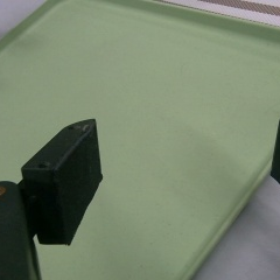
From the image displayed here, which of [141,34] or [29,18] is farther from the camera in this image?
[29,18]

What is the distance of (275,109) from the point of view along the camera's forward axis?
0.15 m

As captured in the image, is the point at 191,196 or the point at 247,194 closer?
the point at 247,194

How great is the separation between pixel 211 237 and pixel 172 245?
0.02 m

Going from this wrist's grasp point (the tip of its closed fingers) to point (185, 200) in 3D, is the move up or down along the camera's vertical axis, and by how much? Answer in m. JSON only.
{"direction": "down", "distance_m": 0.029}

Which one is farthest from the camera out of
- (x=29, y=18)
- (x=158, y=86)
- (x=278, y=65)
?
(x=29, y=18)

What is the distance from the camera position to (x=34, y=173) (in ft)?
0.24

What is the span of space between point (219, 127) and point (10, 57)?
0.30 meters

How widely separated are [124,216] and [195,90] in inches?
4.07

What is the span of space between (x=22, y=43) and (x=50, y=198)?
0.34m

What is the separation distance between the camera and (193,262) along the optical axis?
12.7 cm

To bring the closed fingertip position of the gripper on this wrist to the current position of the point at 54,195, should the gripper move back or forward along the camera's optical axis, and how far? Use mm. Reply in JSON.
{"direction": "back", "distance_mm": 37}

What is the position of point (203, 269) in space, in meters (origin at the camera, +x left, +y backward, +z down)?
(-0.032, -0.125, 0.065)

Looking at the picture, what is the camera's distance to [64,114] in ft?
0.78

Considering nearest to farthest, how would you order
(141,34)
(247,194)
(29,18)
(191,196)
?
(247,194), (191,196), (141,34), (29,18)

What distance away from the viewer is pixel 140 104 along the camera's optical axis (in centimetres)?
20.4

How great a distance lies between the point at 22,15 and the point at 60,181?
0.42m

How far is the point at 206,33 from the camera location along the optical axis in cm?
21.7

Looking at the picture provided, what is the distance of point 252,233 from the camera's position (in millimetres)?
124

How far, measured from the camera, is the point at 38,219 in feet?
0.25

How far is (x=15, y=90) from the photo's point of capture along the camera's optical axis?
0.29 meters

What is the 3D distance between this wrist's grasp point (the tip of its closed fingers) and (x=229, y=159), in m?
0.05

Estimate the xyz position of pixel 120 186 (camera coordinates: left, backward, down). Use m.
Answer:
(0.012, -0.171, 0.031)

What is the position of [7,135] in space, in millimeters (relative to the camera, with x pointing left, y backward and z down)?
(123, -253, -4)

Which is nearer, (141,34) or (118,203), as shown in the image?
(118,203)

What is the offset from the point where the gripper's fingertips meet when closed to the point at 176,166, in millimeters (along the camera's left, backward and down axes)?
(-2, -51, 10)
